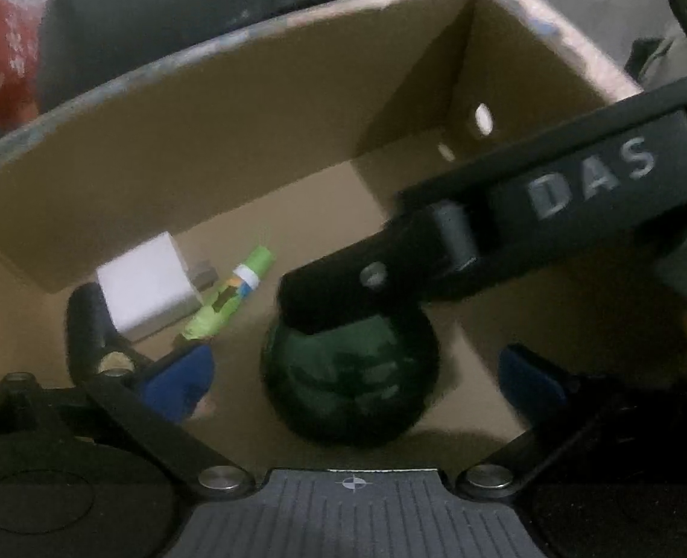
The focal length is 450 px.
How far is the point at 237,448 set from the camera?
0.690 feet

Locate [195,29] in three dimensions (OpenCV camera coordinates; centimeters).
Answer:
(-16.0, -26.0, 40.8)

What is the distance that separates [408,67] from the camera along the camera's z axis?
23.0cm

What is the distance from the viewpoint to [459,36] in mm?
221

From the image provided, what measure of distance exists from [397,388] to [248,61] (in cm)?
15.4

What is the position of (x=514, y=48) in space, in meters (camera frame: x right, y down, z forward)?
(0.087, -0.116, 0.197)

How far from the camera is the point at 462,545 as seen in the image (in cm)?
5.1

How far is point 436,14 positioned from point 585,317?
0.188 m

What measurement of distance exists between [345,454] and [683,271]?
0.168 m

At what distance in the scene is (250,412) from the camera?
218mm

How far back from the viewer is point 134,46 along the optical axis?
402 millimetres

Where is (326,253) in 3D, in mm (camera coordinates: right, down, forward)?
(-9, -14, 253)

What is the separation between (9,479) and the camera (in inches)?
1.97

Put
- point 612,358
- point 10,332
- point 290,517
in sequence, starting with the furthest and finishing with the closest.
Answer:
point 612,358
point 10,332
point 290,517

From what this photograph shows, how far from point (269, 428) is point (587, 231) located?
18.7cm

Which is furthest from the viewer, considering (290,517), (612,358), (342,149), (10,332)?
(342,149)

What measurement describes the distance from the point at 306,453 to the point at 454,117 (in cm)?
21.8

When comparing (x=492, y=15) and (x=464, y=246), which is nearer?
(x=464, y=246)

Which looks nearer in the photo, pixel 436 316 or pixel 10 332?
pixel 10 332

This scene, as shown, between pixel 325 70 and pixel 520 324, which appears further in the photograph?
pixel 520 324

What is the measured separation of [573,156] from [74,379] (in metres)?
0.247

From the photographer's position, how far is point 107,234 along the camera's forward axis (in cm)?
22.7

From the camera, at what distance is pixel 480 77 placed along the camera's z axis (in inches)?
9.17
